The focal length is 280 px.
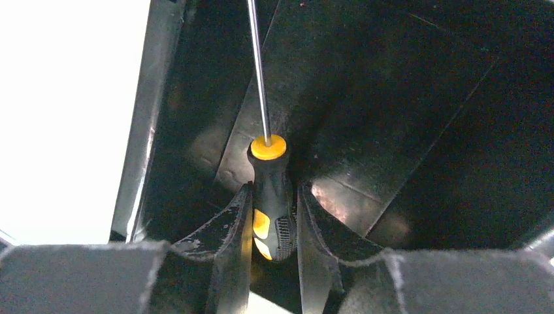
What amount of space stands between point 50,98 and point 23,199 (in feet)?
0.351

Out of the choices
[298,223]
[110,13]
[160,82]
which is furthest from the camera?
[110,13]

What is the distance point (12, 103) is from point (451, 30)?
0.872 ft

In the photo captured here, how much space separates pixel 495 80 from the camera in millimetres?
118

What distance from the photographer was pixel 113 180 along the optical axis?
0.650 ft

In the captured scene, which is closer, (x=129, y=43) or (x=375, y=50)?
(x=375, y=50)

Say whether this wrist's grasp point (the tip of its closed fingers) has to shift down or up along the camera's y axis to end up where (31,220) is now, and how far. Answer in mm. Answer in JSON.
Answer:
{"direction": "down", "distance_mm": 38}

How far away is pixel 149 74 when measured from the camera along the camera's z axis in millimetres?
85

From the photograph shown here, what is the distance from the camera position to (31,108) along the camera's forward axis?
7.45 inches

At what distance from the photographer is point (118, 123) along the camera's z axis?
6.97 inches

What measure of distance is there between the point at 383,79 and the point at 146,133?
10.5 centimetres

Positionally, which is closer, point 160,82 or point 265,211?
point 160,82

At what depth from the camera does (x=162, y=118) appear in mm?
93

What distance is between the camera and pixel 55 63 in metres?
0.170

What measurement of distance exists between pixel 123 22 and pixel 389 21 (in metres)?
0.135

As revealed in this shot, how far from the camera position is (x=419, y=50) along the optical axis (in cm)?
12.4

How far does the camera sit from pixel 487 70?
12.0 centimetres

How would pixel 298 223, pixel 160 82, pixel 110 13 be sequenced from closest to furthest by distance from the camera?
1. pixel 160 82
2. pixel 298 223
3. pixel 110 13

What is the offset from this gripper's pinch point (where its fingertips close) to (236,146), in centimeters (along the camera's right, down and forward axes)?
(-2.3, -2.3, 1.3)

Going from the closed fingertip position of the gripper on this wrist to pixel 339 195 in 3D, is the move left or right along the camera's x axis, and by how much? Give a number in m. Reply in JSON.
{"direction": "right", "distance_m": 0.036}

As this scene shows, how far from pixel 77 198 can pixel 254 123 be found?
0.530ft

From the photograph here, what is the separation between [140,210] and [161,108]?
0.138ft

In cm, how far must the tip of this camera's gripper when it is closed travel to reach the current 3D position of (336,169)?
3.5

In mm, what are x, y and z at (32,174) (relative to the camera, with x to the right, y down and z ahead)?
(-190, 14, 215)

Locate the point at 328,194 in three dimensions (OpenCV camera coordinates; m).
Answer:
(0.029, 0.022, 0.163)

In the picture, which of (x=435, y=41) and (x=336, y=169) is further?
(x=336, y=169)

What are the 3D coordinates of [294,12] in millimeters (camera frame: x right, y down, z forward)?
(7, -67, 130)
